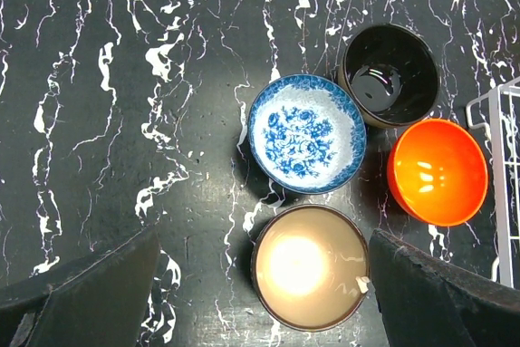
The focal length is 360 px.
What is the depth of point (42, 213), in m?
0.326
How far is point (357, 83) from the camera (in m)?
0.411
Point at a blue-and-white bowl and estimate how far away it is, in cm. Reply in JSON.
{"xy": [304, 133], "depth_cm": 38.4}
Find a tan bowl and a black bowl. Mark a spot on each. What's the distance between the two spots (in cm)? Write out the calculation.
Tan bowl: pixel (307, 267), depth ≈ 36.6 cm
Black bowl: pixel (388, 73), depth ≈ 40.5 cm
Gap in the image plane ≈ 23.4 cm
Depth gap = 40.5 − 36.6 = 3.9 cm
Distance = √(gap in the image plane² + depth gap²) = √(23.4² + 3.9²) = 23.7 cm
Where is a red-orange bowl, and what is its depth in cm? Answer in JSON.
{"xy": [438, 171], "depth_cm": 39.9}
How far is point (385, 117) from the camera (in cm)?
39.5
